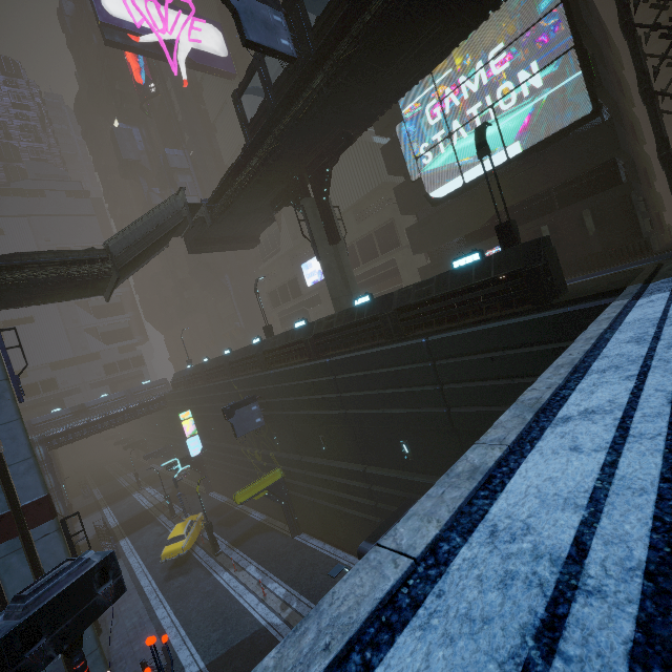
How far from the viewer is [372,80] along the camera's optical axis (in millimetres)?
14719

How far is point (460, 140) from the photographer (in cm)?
1989

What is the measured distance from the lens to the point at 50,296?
19.7 meters

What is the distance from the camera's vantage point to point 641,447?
2.03 meters

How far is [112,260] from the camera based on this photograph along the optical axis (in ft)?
61.7

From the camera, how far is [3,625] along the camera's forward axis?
7.51 metres

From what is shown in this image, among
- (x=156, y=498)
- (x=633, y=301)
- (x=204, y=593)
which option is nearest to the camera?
(x=633, y=301)

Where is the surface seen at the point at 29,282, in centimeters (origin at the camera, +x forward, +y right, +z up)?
(1698, -1547, 268)

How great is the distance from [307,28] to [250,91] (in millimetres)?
6767

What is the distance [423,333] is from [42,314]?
272 ft

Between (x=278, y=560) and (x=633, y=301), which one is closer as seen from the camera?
(x=633, y=301)

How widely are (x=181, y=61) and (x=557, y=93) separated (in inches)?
1505

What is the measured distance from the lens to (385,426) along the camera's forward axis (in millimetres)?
15406

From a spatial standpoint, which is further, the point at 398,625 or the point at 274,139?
the point at 274,139

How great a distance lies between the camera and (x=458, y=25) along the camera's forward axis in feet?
43.3

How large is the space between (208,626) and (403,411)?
16.4 meters

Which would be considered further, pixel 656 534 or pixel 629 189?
pixel 629 189

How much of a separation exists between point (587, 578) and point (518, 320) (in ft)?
32.9

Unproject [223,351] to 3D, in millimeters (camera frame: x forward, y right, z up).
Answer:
(63531, -21343, -2879)

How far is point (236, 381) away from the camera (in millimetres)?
25953

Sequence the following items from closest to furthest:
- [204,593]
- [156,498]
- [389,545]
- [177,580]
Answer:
[389,545] → [204,593] → [177,580] → [156,498]

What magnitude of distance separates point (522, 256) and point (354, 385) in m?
9.02

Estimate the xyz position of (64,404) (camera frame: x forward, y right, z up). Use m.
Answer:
(67.25, -54.33, -13.77)
